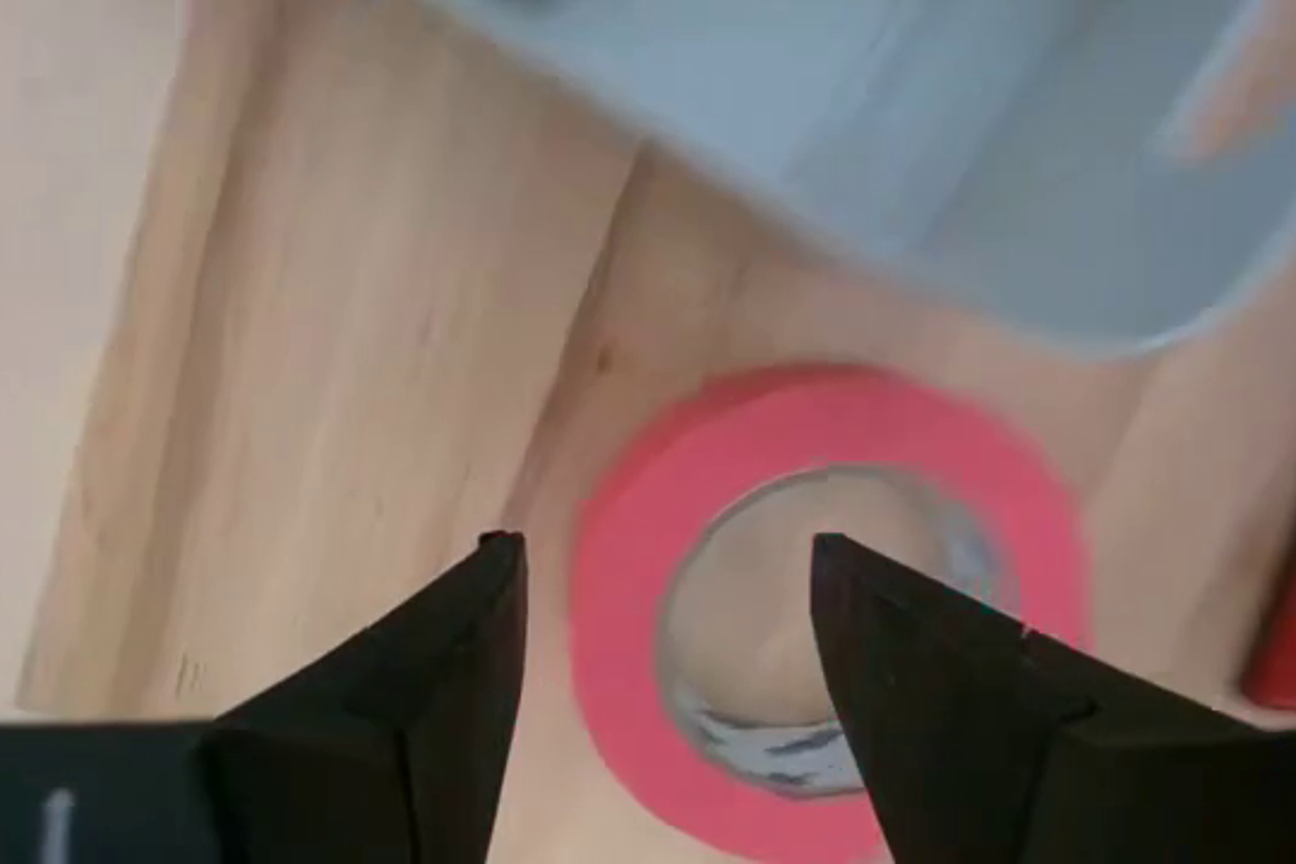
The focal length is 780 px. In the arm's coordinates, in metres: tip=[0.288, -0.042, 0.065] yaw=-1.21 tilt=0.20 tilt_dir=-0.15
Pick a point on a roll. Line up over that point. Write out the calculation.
Roll: pixel (634, 519)
Going straight down, the gripper lands at: (633, 495)
Offset right in the image ~ 0.000 m
Offset up in the image ~ -0.005 m
Image right, in the arm's axes = (cos(yaw), sin(yaw)) = (cos(-1.21), sin(-1.21)) = (0.353, -0.936)
Image up, in the arm's axes = (-sin(yaw), cos(yaw)) = (0.936, 0.353)
Move = offset right * image right + offset up * image up = 0.000 * (0.353, -0.936) + (-0.005) * (0.936, 0.353) = (-0.005, -0.002) m
Target = tip + move = (0.288, -0.042) + (-0.005, -0.002) = (0.283, -0.044) m
Length of the move = sqrt((-0.005)**2 + (-0.002)**2) = 0.005 m
Lined up already (within 0.02 m)? 0.005 < 0.02, so yes
